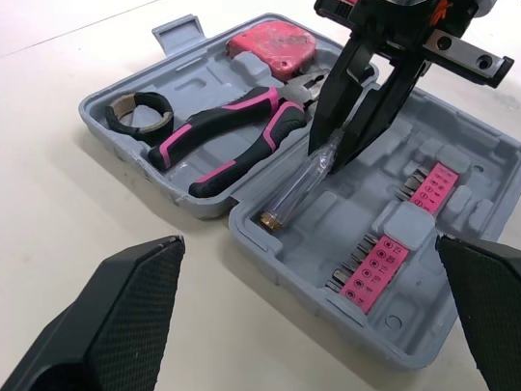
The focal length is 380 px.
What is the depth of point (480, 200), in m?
0.23
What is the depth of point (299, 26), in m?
0.32
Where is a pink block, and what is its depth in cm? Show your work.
Location: (269, 48)
Edges: (244, 32), (309, 63)
Apparent size = sqrt((309 - 244)^2 + (63 - 32)^2) = 72 px
Actual size: about 5.9 cm
Distance = focal length * actual size / apparent size = 380 * 5.9 / 72 = 31.1 cm
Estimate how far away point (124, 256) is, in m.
0.08
